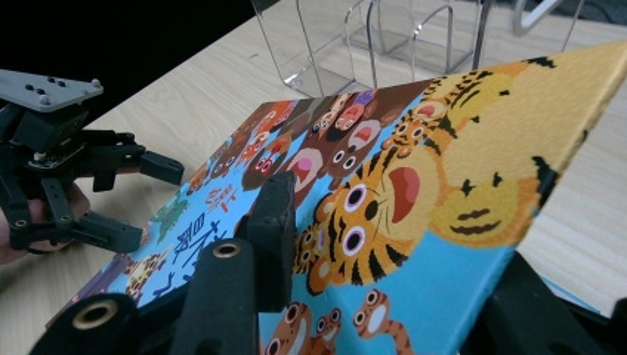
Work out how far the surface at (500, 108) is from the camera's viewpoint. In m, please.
0.077 m.
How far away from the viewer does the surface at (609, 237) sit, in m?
Maybe 0.197 m.
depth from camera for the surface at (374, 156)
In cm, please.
The camera is 10.6 cm from the surface at (374, 156).
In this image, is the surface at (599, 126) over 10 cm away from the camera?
Yes.
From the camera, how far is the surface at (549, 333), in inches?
Around 1.9 in.
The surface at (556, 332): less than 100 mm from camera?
Yes.
